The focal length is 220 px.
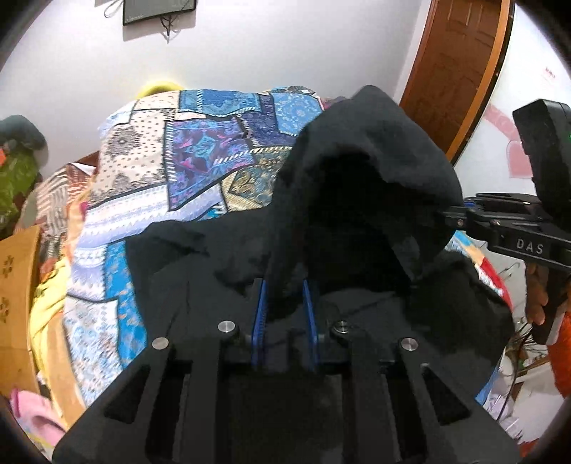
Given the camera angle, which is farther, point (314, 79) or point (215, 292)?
point (314, 79)

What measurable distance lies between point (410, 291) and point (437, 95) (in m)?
2.07

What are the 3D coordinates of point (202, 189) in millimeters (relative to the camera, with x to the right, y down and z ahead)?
(-153, -75, 378)

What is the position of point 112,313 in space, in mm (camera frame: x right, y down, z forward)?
(-278, 134, 250)

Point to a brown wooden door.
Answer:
(460, 68)

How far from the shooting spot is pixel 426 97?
143.7 cm

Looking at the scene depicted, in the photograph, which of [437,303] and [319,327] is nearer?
[319,327]

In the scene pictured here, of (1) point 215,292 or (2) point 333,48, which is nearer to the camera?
(1) point 215,292

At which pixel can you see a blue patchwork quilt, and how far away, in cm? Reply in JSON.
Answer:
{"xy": [200, 154], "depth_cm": 41.4}

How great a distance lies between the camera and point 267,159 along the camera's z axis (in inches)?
15.05

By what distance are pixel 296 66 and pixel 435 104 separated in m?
1.28

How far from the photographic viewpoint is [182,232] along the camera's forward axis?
0.29m

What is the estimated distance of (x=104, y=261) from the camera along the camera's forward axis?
0.30m

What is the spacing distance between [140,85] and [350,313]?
1.42 m

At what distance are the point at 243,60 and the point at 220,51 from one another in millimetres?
164

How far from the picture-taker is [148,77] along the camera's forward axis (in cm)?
82.7

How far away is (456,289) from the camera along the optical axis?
0.679ft

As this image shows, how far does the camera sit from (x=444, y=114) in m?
1.34

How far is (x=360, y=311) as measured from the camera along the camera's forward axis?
0.680ft
